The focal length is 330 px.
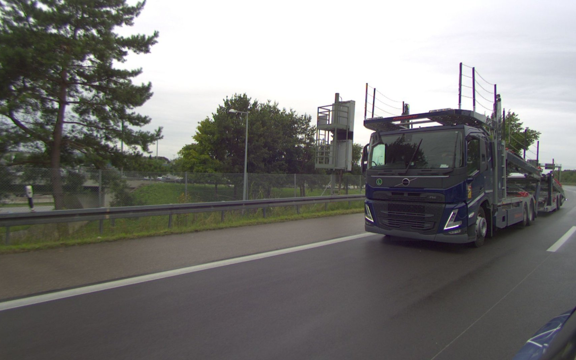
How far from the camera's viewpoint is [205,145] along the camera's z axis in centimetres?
3746

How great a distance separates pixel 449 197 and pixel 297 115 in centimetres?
4208

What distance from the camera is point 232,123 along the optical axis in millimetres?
35892

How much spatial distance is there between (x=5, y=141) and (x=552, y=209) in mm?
20858

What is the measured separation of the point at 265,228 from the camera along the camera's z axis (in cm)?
1037

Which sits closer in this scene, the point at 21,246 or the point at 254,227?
the point at 21,246

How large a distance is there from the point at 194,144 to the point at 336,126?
25.1 meters

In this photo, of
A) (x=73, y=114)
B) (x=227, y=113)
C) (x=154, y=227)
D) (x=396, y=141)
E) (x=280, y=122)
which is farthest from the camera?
(x=280, y=122)

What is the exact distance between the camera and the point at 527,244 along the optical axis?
8030mm

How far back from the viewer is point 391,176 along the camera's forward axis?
8.20 m

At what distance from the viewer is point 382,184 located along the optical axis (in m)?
8.37

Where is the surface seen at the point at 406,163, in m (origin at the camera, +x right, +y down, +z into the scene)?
(2.80, -0.37, 8.08)

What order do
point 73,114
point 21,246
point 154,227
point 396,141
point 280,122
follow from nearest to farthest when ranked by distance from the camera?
point 21,246, point 396,141, point 154,227, point 73,114, point 280,122

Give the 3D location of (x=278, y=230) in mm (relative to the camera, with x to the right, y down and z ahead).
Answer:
(-284, 1450, 9936)

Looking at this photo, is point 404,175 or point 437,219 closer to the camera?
point 437,219

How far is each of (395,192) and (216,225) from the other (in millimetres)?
5417

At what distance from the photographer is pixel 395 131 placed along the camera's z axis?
27.2ft

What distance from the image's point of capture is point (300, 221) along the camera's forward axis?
12.1 metres

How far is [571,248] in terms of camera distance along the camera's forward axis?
7610 mm

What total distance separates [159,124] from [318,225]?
7.65 meters

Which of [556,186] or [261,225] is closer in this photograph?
[261,225]

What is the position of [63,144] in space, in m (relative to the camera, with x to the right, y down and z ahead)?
(-8.22, -1.27, 11.79)

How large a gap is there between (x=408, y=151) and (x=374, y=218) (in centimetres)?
218
